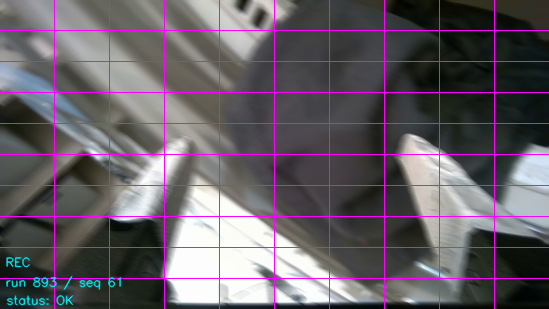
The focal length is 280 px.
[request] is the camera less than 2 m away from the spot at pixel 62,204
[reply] yes
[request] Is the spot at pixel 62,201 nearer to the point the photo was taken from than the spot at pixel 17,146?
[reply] no
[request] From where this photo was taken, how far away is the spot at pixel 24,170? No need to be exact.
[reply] ~1.1 m
